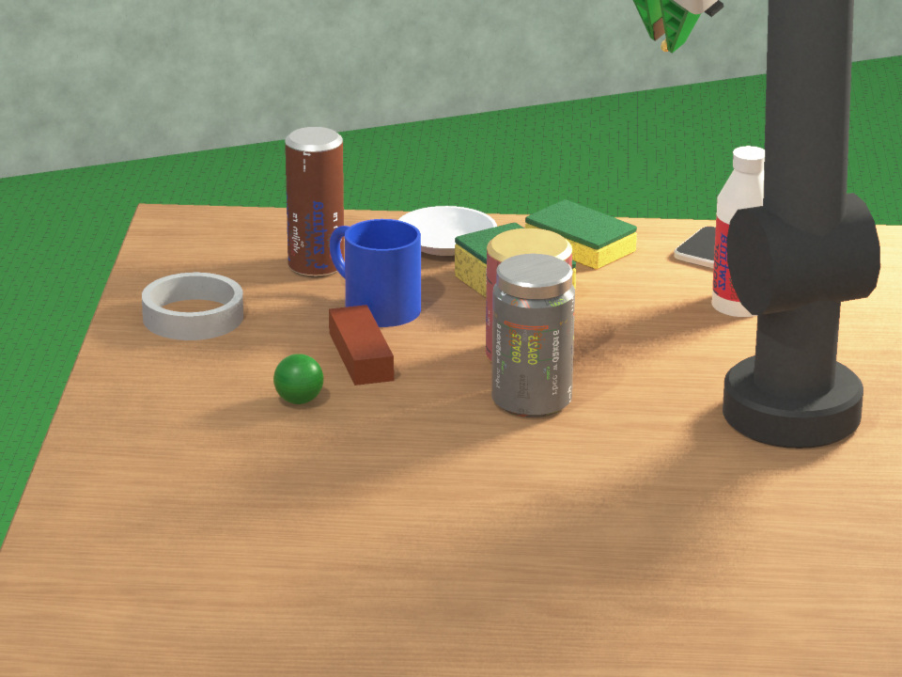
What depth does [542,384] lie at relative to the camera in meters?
2.29

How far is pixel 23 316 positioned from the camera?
442.5cm

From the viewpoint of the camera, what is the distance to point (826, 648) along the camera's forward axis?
199.5 centimetres

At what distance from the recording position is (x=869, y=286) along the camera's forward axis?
2.23m

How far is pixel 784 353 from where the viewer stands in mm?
2250

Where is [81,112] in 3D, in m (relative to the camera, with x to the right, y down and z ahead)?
(-0.669, -0.409, 4.928)

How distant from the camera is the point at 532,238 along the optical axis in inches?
93.32

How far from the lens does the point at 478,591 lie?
6.764 ft

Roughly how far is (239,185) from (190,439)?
8.727 ft

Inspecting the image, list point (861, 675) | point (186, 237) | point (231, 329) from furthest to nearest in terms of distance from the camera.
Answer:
1. point (186, 237)
2. point (231, 329)
3. point (861, 675)

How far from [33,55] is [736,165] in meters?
2.63

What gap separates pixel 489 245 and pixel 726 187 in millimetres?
239

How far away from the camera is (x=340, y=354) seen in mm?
2407

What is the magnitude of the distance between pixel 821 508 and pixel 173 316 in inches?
24.34

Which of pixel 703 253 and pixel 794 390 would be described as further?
pixel 703 253

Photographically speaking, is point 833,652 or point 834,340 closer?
point 833,652

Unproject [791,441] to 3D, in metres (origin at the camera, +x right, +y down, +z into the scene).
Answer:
(0.282, 0.085, 2.257)

